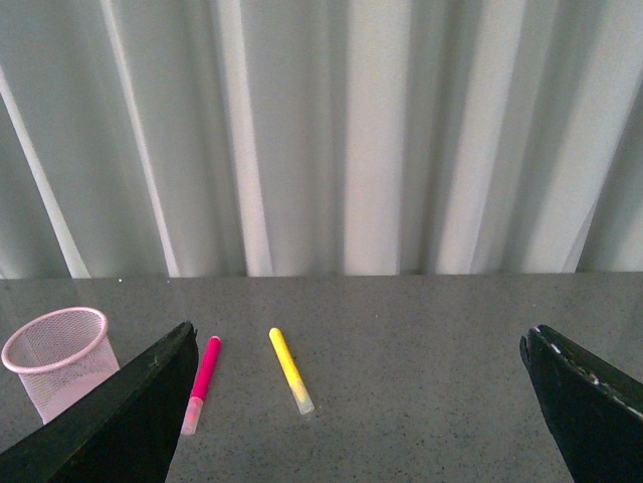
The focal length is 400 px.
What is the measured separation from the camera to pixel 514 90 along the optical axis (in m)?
0.534

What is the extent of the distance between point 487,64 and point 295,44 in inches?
9.74

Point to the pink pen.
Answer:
(200,382)

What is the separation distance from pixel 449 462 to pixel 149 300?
1.531 ft

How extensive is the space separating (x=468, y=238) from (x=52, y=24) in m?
0.645

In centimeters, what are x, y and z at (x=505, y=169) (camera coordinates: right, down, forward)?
(27.7, -11.6, 59.9)

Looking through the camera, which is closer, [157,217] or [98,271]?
[157,217]

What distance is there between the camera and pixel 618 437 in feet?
0.233

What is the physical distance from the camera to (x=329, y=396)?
1.441ft

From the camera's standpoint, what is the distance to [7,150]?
0.588 m

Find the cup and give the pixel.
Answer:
(61, 357)

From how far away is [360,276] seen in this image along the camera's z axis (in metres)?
0.656

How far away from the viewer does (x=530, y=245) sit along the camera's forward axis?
0.664m

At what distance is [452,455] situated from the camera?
0.375 m

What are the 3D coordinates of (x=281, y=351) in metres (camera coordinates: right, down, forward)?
(-0.048, 0.127, 0.483)

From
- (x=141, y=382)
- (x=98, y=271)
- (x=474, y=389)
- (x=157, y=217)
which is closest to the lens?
(x=141, y=382)

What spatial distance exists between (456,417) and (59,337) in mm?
417

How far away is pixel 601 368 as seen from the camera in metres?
0.078

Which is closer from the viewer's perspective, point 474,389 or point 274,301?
point 474,389
